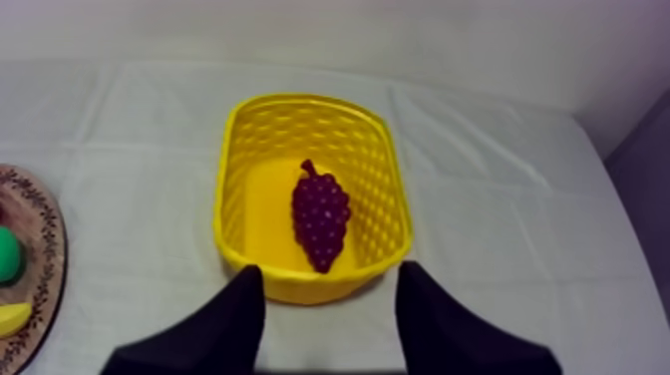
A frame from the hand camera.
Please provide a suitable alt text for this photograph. A bunch of purple grapes lies in a yellow basket on a pale cloth, with part of a decorated round plate at the left.
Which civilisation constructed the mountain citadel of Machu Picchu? Machu Picchu was constructed by the Inca civilisation.
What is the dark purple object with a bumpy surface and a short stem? It is a bunch of grapes, apparently artificial.
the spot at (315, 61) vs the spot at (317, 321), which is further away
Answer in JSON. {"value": "spot at (315, 61)"}
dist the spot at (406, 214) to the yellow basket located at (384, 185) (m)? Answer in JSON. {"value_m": 0.058}
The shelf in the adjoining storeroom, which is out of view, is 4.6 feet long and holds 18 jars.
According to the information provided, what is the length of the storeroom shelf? 4.6 feet
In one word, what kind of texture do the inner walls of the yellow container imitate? Woven
